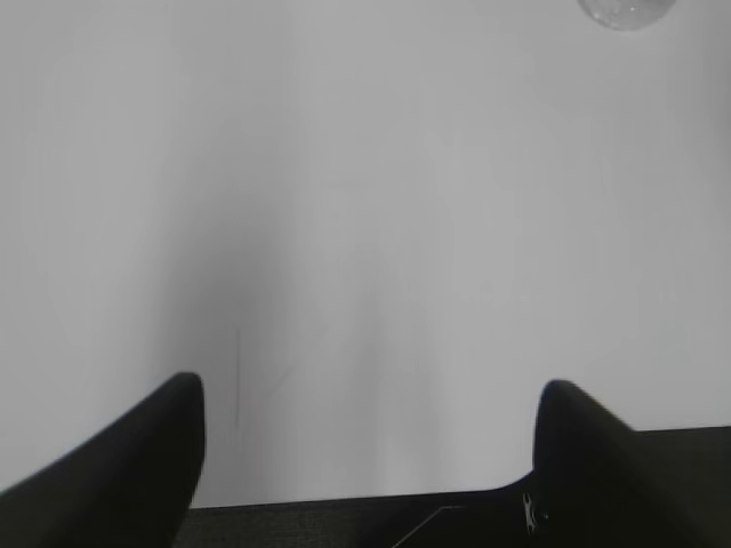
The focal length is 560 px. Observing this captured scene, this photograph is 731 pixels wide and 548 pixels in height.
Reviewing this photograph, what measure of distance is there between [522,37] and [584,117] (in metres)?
0.070

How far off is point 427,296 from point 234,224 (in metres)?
0.119

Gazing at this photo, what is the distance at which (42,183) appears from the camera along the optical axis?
12.98 inches

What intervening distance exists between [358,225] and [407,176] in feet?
0.145

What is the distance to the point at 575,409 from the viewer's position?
10.1 cm

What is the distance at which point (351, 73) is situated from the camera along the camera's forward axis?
36.3cm

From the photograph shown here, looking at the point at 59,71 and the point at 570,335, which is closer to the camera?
the point at 570,335

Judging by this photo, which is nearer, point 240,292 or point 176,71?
point 240,292

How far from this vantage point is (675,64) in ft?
1.234

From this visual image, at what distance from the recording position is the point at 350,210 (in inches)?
13.11

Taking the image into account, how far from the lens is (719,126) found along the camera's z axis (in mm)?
362

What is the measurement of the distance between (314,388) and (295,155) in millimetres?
140

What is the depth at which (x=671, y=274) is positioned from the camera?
0.328 meters

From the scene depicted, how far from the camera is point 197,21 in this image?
370 mm

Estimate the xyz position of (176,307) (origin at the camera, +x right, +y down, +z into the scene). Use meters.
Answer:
(-0.104, 0.029, 0.310)

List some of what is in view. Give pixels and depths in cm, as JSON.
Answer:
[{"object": "dark strip", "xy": [297, 522], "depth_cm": 29.4}]

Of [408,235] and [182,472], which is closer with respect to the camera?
[182,472]

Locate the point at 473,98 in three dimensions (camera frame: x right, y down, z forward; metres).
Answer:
(0.069, -0.100, 0.361)
